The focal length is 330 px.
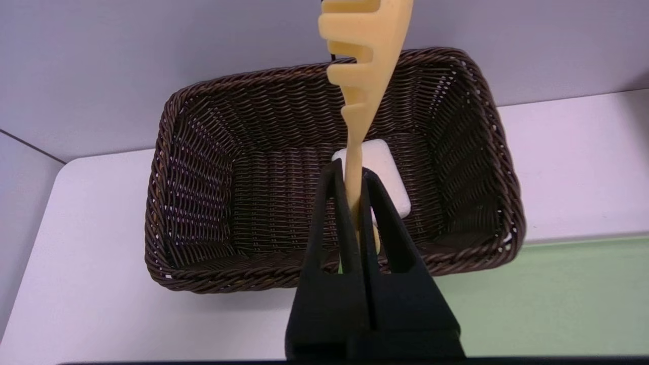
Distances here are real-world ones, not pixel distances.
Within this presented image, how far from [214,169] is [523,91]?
35.9 cm

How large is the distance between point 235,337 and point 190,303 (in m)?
0.063

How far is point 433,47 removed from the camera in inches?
11.93

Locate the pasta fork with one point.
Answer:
(361,91)

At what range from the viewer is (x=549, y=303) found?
29.2cm

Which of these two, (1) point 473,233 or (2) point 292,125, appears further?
(2) point 292,125

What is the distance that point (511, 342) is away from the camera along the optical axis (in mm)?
284

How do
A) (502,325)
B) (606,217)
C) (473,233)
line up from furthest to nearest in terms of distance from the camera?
(606,217)
(502,325)
(473,233)

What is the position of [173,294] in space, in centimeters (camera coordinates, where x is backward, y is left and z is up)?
(-35.3, 16.4, -11.9)

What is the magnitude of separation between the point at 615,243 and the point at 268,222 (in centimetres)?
33.9

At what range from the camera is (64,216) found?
42.0cm

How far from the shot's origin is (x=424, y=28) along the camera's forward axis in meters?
0.288

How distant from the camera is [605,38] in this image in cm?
30.1

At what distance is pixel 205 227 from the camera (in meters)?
0.328

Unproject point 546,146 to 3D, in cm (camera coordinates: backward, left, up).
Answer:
(-36.1, -24.8, 4.3)

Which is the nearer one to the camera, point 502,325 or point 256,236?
point 502,325

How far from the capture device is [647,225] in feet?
1.019

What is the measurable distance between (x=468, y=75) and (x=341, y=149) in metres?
0.157
